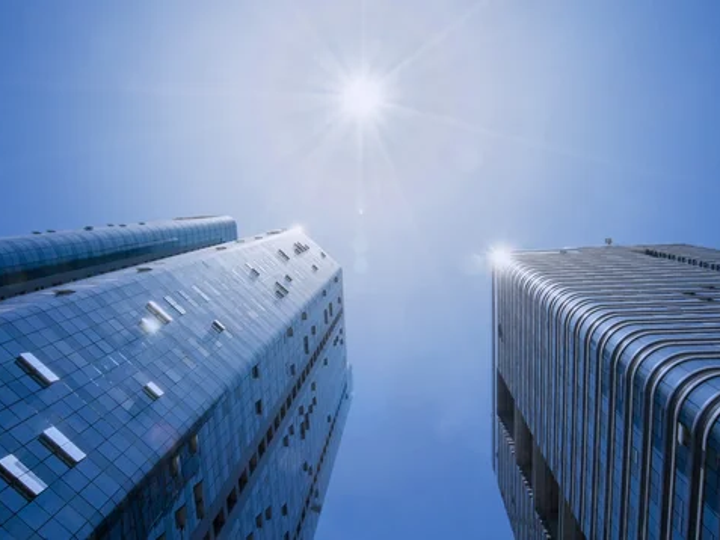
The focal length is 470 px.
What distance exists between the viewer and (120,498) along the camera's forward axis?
26.3 meters

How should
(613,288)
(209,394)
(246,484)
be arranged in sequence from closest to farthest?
1. (209,394)
2. (246,484)
3. (613,288)

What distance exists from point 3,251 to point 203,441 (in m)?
58.4

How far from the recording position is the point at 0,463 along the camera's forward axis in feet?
72.7

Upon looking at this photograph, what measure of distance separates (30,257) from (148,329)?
5271cm

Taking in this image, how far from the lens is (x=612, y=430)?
158ft

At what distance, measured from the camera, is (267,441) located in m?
57.3

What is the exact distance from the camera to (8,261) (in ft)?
244

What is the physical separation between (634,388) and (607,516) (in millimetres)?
16899

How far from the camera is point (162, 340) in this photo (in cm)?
4089

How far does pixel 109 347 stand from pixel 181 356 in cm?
729

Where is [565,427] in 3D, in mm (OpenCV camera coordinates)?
(28307, 21763, 64576)

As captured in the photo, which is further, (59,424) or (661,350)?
(661,350)

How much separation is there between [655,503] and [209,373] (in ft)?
133

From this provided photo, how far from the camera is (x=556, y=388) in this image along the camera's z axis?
68321mm

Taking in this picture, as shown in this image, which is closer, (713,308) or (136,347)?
(136,347)

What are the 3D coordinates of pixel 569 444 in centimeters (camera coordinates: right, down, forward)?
(2817, 2342, 6286)

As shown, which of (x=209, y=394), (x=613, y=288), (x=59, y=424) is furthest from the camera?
(x=613, y=288)

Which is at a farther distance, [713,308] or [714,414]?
[713,308]

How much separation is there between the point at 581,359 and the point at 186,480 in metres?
45.5

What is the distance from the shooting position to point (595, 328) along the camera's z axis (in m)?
53.9

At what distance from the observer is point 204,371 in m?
42.4

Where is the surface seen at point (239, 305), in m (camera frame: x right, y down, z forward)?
(-14.93, 4.41, 59.00)
